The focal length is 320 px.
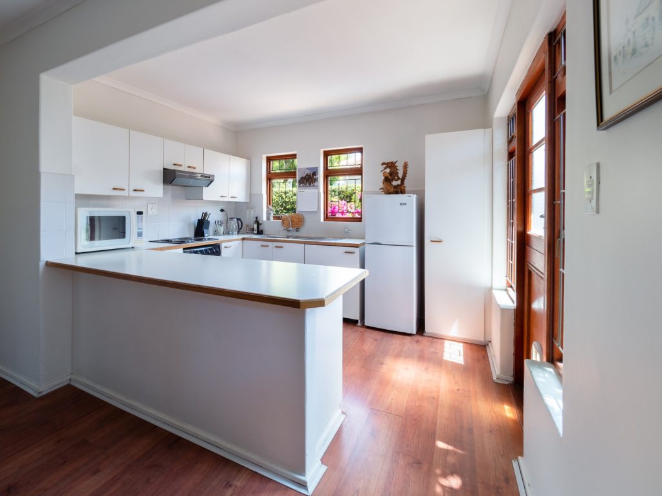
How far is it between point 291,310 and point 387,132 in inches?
118

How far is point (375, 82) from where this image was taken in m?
3.14

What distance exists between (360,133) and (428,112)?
802mm

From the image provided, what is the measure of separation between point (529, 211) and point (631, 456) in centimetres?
180

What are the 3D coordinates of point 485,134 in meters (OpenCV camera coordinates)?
(1.34, -0.99, 2.79)

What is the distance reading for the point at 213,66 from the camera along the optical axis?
2.80m

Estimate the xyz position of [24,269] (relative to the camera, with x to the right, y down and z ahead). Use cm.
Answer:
(-205, 14, 215)

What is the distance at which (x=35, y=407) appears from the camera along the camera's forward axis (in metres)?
1.97

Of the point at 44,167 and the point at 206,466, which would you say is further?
the point at 44,167

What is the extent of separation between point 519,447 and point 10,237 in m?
3.39

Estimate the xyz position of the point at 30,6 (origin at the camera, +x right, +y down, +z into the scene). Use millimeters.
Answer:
(-1782, -1433, 1898)

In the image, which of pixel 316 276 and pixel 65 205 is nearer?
pixel 316 276

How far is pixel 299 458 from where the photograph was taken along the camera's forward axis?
142 centimetres

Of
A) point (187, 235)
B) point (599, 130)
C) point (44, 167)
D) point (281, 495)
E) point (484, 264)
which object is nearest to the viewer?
point (599, 130)

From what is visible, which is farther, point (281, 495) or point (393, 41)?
point (393, 41)

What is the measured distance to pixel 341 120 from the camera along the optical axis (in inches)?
157

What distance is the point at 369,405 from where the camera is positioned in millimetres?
2000

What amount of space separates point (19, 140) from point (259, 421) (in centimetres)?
235

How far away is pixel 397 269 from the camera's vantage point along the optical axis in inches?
126

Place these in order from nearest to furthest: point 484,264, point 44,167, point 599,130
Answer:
point 599,130 < point 44,167 < point 484,264

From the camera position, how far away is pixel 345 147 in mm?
3996

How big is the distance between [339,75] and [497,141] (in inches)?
60.2

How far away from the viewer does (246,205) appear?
15.4ft
